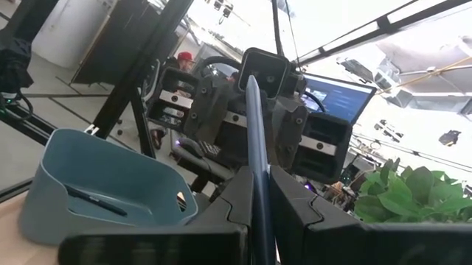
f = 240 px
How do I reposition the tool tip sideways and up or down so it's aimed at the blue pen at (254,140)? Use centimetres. 0.2 left; 1.2 up
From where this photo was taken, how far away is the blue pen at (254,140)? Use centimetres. 11.7
